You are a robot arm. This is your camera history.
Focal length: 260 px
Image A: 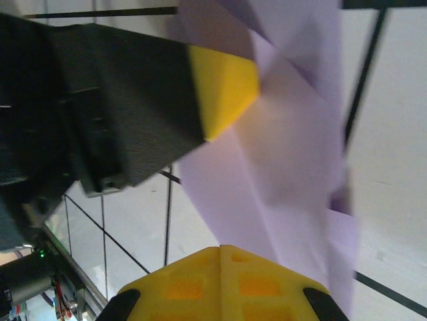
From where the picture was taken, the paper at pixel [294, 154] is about 4.6 in away.
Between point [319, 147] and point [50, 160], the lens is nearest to point [50, 160].
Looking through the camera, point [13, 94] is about 2.7 in away.
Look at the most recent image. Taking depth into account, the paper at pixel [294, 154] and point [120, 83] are 3.0 in apart.
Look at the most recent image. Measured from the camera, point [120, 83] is 3.4 in away.
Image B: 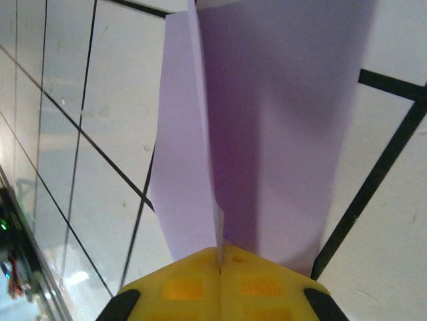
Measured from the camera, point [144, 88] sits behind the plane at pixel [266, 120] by 2.0 in.
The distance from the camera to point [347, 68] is 3.2 in.
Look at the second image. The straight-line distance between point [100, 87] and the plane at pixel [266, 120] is 5.4 in.
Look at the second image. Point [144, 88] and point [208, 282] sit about 4.6 in from each other.
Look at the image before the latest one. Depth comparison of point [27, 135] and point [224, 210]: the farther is point [224, 210].
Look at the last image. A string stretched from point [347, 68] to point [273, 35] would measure 1.2 in.
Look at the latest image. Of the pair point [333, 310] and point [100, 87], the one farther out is point [100, 87].
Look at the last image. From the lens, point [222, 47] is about 4.4 in away.
